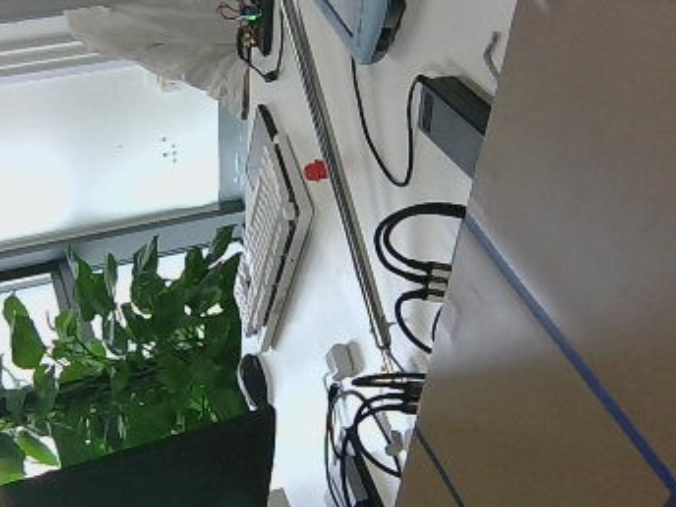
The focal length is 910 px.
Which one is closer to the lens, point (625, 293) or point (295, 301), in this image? Point (625, 293)
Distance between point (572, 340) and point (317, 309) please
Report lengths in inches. 27.8 inches
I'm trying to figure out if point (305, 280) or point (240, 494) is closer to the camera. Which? Point (240, 494)
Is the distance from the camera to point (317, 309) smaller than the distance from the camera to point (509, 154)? No
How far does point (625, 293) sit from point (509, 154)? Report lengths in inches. 4.9 inches
